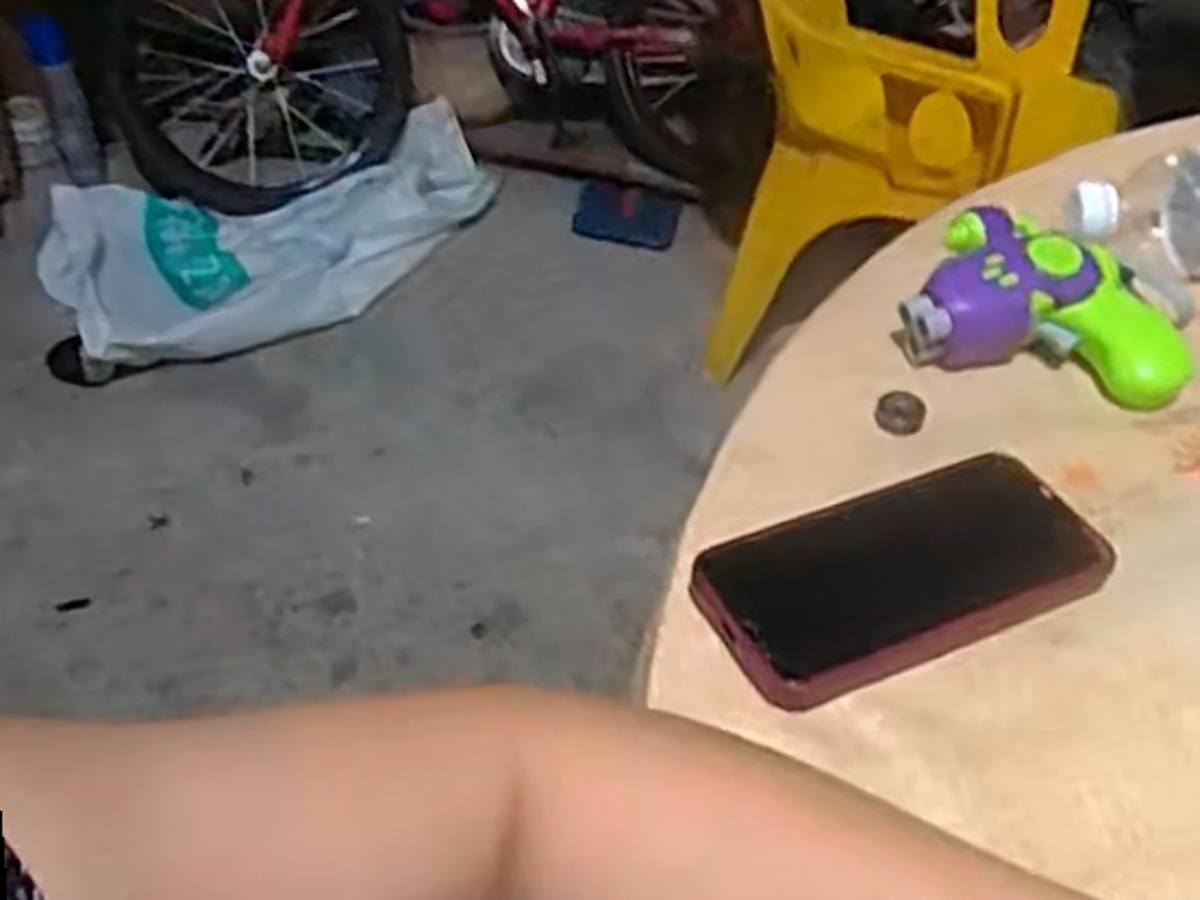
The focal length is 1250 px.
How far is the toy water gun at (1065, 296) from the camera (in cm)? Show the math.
Edge pixels: (899, 305), (1194, 365)
Actual span parallel to the image plane ≈ 14.5 cm
Span in pixels = √((1194 − 899)² + (365 − 305)²) = 301 px
Distance from the camera = focal length × actual span ÷ span in pixels = 1250 × 14.5 ÷ 301 = 60.2 cm
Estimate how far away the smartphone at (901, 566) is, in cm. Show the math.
Edge pixels: (723, 644), (1067, 502)
Actual span parallel to the image plane ≈ 15.0 cm
Span in pixels = √((1067 − 723)² + (644 − 502)²) = 372 px
Distance from the camera = focal length × actual span ÷ span in pixels = 1250 × 15.0 ÷ 372 = 50.4 cm
